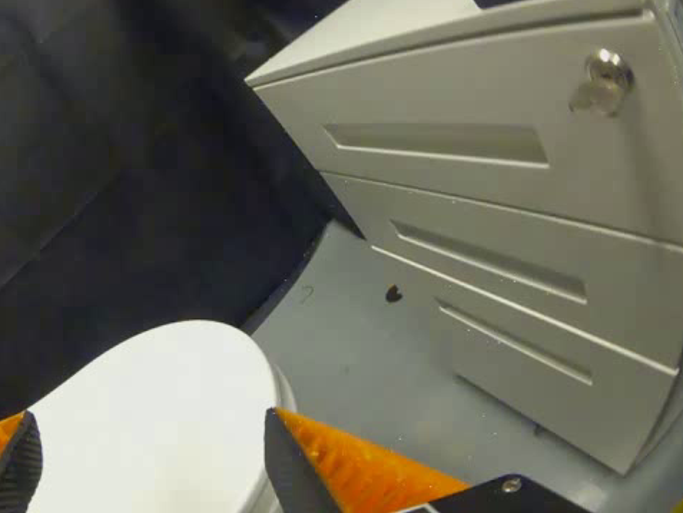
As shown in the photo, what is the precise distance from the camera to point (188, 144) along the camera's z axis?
3.594ft

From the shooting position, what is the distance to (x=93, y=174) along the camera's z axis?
3.112 feet

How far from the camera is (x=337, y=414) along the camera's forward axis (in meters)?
0.92

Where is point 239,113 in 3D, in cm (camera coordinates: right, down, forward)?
(-25.0, -42.9, 116.2)

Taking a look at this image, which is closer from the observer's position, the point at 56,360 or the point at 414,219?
the point at 414,219

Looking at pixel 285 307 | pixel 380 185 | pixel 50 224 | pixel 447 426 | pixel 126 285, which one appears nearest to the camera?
pixel 380 185

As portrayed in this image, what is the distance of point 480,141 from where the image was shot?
0.931ft

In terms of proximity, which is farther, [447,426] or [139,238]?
[139,238]

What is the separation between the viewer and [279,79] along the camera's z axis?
0.40 metres

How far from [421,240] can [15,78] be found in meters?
0.96

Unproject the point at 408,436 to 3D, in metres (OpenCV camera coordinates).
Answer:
(0.149, 0.364, 0.801)

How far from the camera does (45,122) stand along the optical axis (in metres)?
0.85

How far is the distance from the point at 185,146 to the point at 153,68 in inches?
9.70

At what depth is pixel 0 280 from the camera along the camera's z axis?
32.90 inches

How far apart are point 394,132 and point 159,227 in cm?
87.2

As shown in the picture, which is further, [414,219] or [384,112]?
[414,219]

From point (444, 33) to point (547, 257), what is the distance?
189mm

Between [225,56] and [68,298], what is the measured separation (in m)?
0.79

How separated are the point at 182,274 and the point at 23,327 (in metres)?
0.43

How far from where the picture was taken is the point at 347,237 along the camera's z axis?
4.510ft

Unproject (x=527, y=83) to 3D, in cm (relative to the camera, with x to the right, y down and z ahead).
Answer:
(10.3, -9.1, 21.2)

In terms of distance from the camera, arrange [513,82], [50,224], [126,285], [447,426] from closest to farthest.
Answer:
[513,82]
[447,426]
[50,224]
[126,285]

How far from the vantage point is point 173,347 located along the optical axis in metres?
0.41
